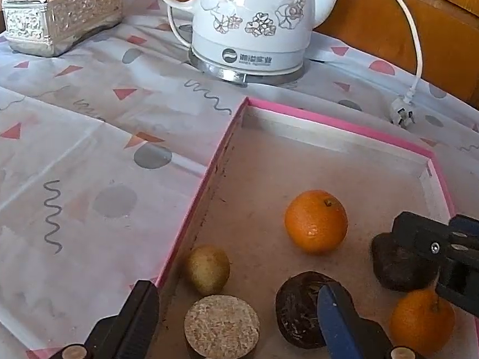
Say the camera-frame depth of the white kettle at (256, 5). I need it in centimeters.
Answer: Looks like 32 centimeters.
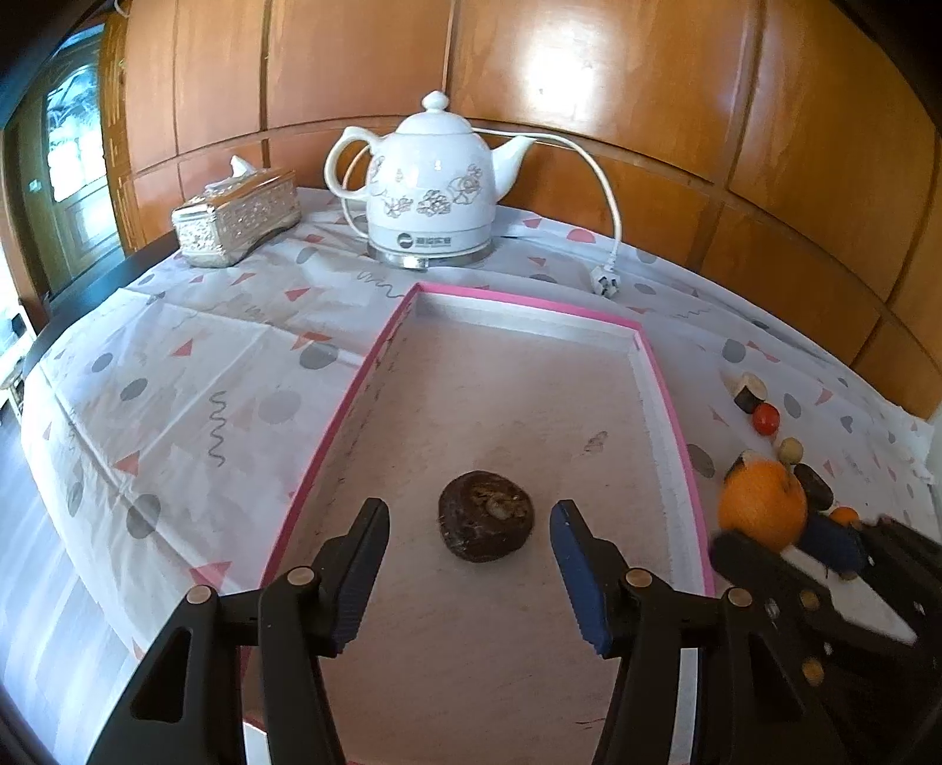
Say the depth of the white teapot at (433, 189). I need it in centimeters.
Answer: Looks like 31 centimeters.
